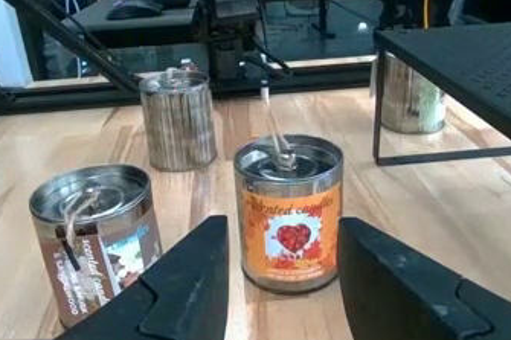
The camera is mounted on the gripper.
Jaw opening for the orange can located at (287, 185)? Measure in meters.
About 0.070 meters, judging by the image.
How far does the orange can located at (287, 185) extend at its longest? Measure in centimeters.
About 11.2 centimeters, I think.
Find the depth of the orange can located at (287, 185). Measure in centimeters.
31.3 centimeters or so.
